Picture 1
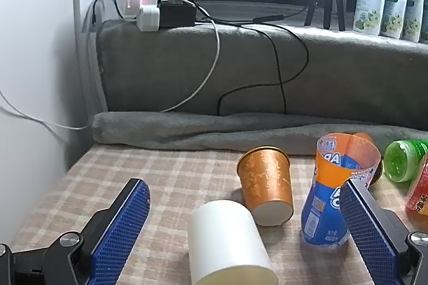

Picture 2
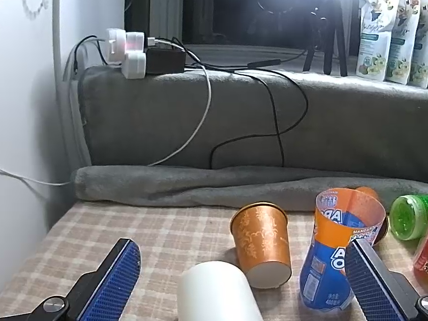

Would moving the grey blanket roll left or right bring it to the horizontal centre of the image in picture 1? left
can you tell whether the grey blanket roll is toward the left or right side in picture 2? right
